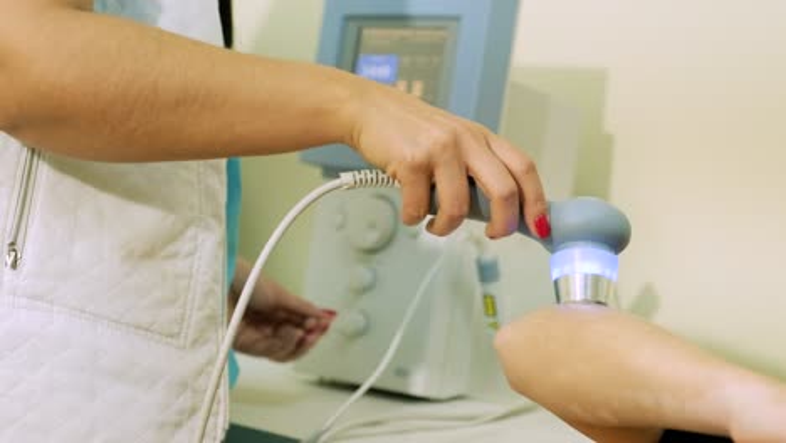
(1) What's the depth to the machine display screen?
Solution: approx. 167 cm
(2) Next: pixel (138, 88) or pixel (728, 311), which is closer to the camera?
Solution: pixel (138, 88)
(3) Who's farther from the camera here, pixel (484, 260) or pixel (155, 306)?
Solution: pixel (484, 260)
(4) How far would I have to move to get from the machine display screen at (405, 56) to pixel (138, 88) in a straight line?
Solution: approx. 57 cm
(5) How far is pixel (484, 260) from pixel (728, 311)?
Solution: approx. 30 cm
